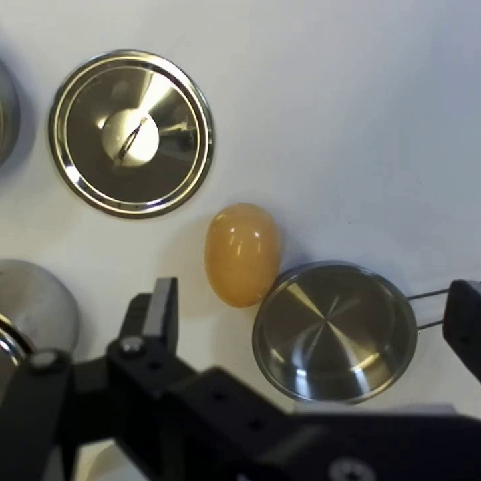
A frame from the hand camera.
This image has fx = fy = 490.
grip width for the tan egg: 1.7 inches
range to the single-handled silver pan: 11.8 inches
depth of the tan egg: 10.6 inches
